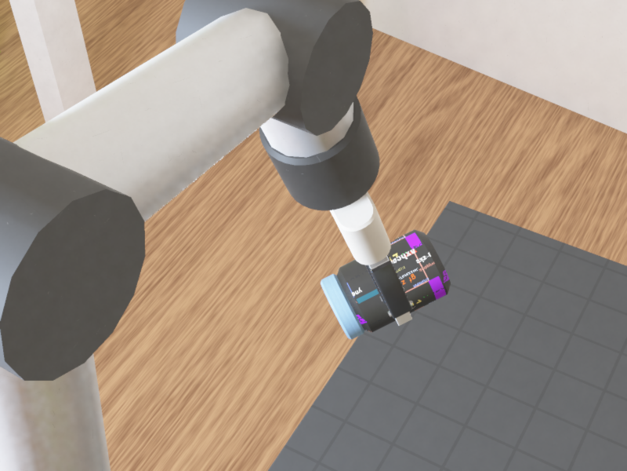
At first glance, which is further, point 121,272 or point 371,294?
point 371,294

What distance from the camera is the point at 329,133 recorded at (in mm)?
586

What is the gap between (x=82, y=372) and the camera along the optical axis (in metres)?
0.41

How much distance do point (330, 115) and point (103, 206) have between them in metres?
0.22

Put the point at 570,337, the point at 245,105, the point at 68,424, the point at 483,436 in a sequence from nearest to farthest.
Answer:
the point at 68,424
the point at 245,105
the point at 483,436
the point at 570,337

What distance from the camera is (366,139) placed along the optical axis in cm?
61.9

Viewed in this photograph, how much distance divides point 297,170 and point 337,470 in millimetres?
519

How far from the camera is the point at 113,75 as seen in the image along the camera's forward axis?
3.02 m

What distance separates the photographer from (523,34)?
2.78 meters

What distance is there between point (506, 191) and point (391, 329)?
5.044 feet

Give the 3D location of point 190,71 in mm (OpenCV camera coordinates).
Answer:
(-57, -76, 454)

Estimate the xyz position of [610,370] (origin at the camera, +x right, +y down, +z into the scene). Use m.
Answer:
(0.339, 0.154, 1.114)

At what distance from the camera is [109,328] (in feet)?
1.28

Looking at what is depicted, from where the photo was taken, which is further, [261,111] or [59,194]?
[261,111]

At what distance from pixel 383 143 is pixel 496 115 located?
352mm

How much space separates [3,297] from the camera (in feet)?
1.07

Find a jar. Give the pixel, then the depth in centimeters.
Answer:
[364, 297], 78.8 centimeters

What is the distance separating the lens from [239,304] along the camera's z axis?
2380 mm
